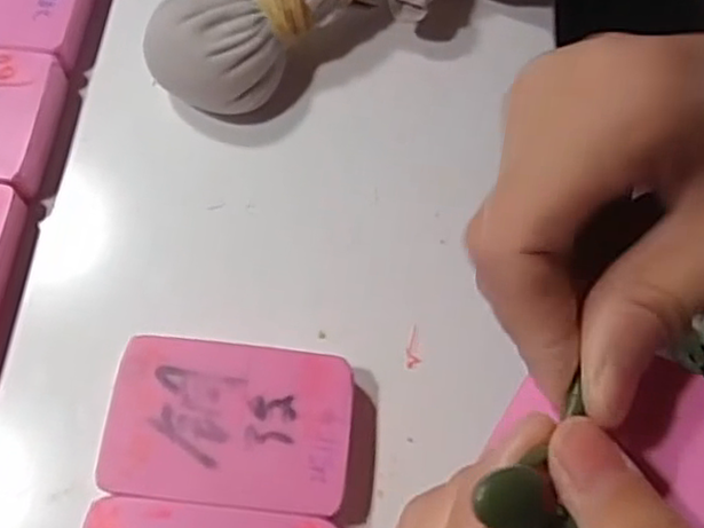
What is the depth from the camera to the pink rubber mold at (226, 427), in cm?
22.6
